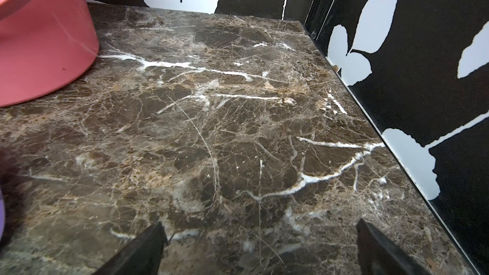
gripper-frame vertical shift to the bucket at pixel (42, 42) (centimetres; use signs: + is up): 7.3
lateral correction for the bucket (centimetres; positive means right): -18.0
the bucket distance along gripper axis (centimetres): 10.7
